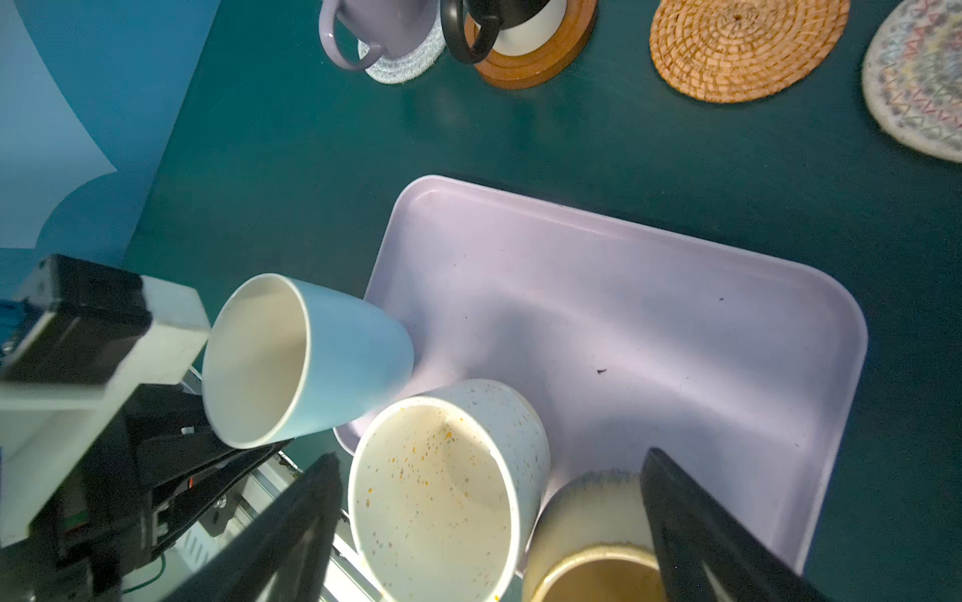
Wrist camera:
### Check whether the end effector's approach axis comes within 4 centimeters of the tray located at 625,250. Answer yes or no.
No.

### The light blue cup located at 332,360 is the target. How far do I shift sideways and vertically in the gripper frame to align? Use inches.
3.1 inches left / 1.2 inches down.

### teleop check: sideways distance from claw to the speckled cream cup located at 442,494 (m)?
0.024 meters left.

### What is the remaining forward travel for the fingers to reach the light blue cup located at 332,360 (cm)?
8.2 centimeters.

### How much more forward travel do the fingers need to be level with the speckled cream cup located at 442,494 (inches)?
3.0 inches.

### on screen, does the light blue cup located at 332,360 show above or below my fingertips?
Above.

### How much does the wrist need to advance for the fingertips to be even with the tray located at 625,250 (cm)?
14.9 centimeters.

